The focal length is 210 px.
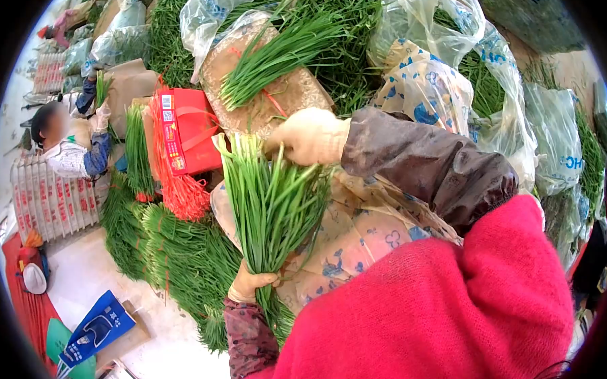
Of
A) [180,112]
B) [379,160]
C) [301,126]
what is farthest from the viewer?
[180,112]

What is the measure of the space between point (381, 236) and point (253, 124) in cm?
48.6

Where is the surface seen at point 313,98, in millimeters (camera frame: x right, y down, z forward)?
(28, -244, 519)

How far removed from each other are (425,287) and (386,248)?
102 mm

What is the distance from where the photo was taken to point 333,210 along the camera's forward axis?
413 millimetres

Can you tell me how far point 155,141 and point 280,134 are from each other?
1.675 feet

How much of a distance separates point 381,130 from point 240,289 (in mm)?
370

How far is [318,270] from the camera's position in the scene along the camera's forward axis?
317 mm

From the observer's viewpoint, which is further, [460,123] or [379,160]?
[460,123]

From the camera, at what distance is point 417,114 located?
0.32 metres

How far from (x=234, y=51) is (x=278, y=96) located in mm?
229

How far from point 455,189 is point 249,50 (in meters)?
0.59

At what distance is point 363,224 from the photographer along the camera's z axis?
31.1 centimetres

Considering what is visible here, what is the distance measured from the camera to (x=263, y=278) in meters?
0.36

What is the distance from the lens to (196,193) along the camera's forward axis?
21.48 inches

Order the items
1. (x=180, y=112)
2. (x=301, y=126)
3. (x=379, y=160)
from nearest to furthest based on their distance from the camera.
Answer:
(x=379, y=160) → (x=301, y=126) → (x=180, y=112)

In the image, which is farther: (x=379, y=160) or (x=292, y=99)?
(x=292, y=99)

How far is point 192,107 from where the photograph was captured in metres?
0.56

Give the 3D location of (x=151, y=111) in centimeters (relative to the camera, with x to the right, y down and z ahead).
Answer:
(-50.1, -25.5, 50.8)

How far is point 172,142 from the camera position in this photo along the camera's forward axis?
0.51 metres

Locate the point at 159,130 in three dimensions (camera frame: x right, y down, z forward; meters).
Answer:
(-0.453, -0.186, 0.514)

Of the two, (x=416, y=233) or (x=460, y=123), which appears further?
(x=460, y=123)

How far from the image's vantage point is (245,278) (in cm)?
36.4
